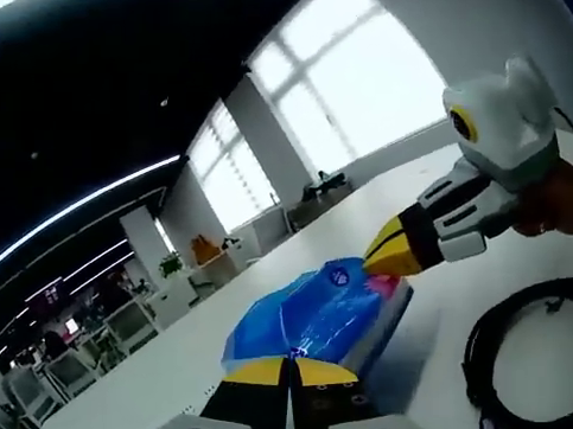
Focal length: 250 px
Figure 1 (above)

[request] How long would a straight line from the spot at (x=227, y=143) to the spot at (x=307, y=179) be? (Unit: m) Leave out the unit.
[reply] 1.52
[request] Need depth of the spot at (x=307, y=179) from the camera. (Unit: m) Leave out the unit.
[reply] 2.79
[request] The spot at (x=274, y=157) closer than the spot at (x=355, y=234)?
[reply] no
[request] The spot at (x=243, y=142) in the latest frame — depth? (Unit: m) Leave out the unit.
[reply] 3.34
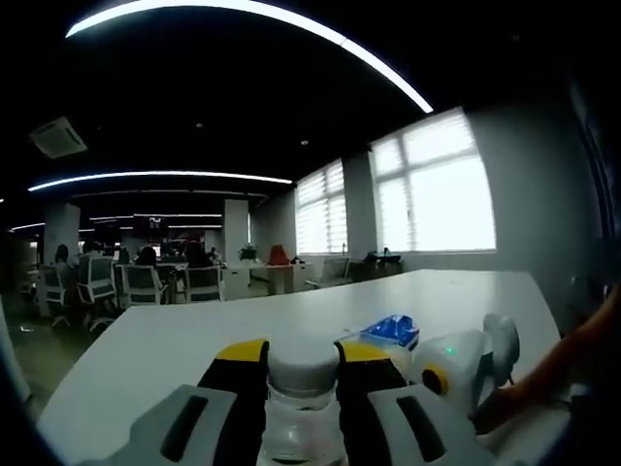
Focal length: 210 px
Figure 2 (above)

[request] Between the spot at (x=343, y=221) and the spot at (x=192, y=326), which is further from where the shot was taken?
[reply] spot at (x=343, y=221)
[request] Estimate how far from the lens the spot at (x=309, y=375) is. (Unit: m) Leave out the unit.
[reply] 0.08
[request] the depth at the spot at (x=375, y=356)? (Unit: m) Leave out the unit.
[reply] 0.08
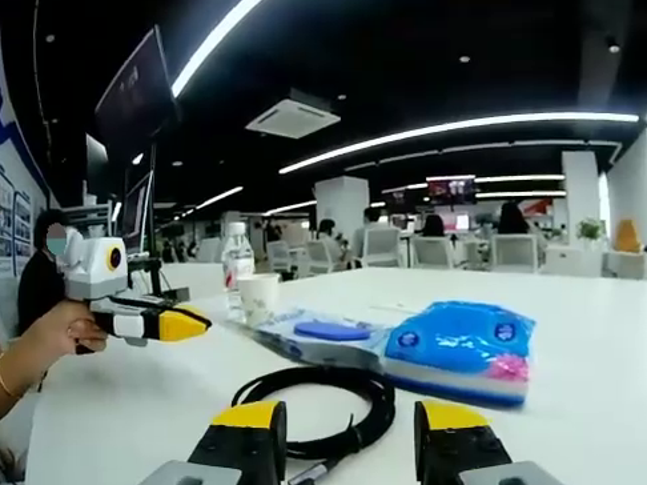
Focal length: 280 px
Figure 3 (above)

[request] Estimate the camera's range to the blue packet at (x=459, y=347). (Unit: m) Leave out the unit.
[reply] 0.21
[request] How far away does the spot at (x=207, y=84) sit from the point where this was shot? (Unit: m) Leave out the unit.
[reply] 2.70
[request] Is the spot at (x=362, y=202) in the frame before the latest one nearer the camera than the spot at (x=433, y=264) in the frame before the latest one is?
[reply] no
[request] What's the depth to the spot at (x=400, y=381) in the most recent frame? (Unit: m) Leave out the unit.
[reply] 0.23
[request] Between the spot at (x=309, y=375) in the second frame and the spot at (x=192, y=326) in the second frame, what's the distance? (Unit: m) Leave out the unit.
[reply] 0.62
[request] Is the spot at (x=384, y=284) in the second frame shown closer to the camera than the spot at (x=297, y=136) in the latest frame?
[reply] yes
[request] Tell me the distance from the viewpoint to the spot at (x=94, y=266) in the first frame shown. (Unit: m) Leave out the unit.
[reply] 4.20
